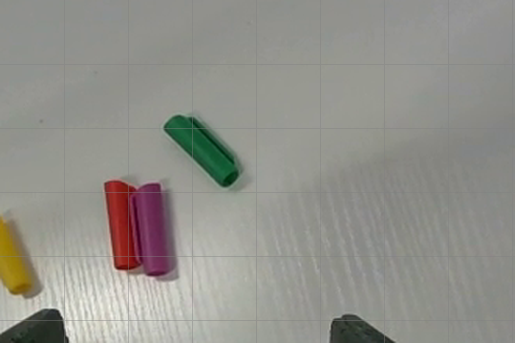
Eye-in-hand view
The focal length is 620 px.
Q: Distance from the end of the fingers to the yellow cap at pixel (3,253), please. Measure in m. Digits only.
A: 0.177
